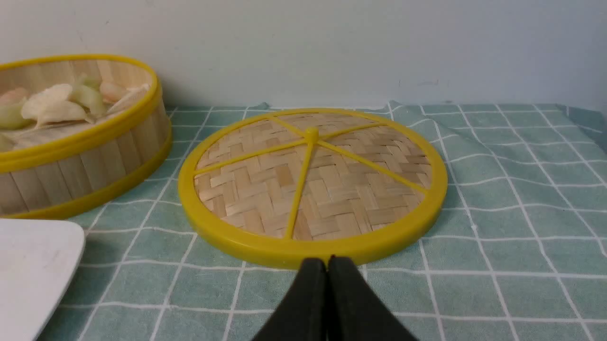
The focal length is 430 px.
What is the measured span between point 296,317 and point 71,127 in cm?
48.2

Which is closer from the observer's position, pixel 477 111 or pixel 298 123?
pixel 298 123

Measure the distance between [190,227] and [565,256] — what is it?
307 mm

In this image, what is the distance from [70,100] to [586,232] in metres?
0.535

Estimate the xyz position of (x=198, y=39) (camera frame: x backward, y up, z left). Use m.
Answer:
(-0.533, 0.172, 0.141)

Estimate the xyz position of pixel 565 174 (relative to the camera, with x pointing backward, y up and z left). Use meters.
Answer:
(-0.430, 0.004, -0.251)

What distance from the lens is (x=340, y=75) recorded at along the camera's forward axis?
552 millimetres

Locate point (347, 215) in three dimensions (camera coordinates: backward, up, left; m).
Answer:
(-0.349, -0.031, -0.029)

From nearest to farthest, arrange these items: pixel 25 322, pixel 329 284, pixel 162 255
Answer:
pixel 329 284 < pixel 25 322 < pixel 162 255

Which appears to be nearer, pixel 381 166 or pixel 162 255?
pixel 162 255

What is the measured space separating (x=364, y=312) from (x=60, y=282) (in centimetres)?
29.1

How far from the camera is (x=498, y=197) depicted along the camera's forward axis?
0.395m

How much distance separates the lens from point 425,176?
39.7 centimetres

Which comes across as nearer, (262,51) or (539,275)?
(539,275)

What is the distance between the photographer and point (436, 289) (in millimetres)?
312

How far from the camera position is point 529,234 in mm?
356

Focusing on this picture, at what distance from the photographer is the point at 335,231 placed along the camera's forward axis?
33.9 centimetres

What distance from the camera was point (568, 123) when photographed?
51.7 centimetres

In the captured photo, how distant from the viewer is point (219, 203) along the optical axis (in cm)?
37.3

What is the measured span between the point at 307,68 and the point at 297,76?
0.64 inches

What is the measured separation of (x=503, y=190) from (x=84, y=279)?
36.5cm

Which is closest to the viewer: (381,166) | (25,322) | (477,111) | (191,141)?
(25,322)

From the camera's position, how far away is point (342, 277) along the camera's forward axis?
10.0cm
